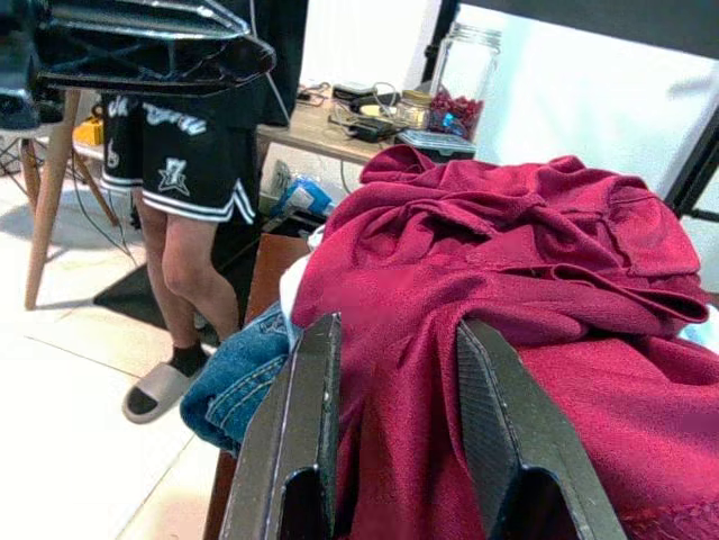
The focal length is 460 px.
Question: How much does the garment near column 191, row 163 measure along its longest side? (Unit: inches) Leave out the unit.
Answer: 12

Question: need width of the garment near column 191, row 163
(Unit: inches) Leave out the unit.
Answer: 7

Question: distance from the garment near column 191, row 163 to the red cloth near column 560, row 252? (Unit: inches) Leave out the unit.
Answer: 31

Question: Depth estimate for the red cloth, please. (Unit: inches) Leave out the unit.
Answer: 9

